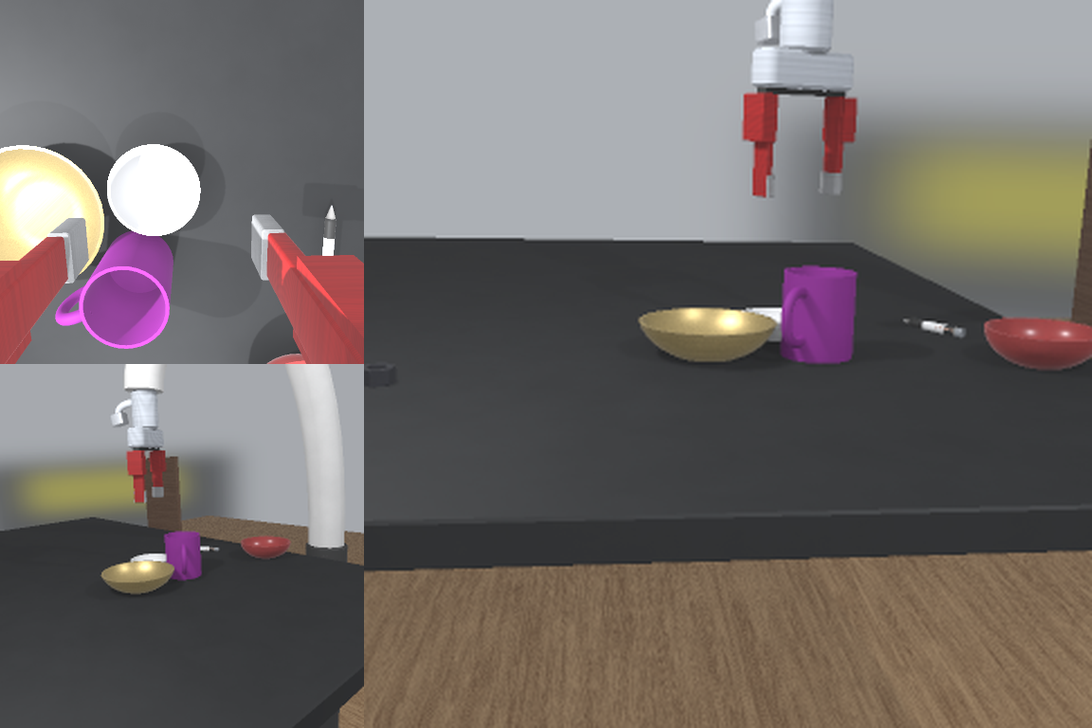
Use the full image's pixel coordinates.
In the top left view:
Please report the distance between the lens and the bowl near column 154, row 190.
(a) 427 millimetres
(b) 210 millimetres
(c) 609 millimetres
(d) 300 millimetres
d
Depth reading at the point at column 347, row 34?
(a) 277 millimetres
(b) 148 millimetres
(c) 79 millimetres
a
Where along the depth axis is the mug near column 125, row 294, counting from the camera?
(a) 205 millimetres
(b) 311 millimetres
b
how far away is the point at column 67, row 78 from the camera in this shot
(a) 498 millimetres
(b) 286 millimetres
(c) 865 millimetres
b
